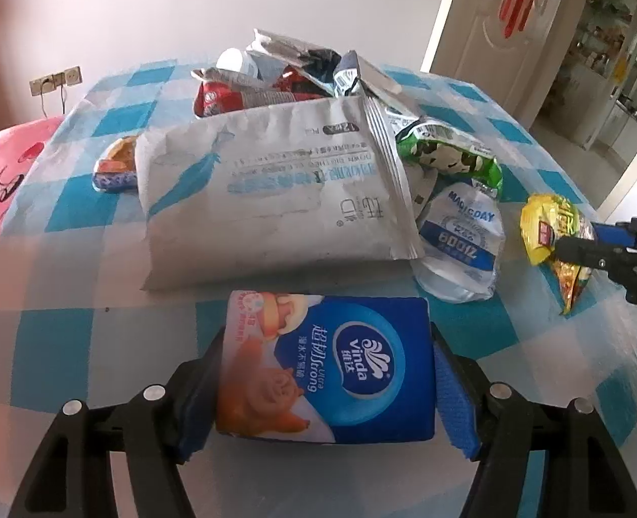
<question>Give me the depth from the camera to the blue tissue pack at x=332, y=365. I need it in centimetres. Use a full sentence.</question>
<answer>From the viewpoint of this photo, the blue tissue pack at x=332, y=365 is 9.6 cm away.</answer>
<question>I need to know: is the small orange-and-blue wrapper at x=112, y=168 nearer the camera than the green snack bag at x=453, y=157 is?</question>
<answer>Yes</answer>
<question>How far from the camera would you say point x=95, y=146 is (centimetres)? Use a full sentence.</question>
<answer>Point x=95, y=146 is at a depth of 19.9 cm.</answer>
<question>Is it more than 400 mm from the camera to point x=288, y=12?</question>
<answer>Yes</answer>
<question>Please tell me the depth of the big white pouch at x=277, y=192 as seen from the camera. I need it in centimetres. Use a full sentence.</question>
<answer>The big white pouch at x=277, y=192 appears at a camera distance of 13.7 cm.</answer>
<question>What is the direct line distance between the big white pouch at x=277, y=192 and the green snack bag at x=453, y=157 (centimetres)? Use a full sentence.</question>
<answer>A string stretched from the big white pouch at x=277, y=192 to the green snack bag at x=453, y=157 would measure 13.4 cm.</answer>
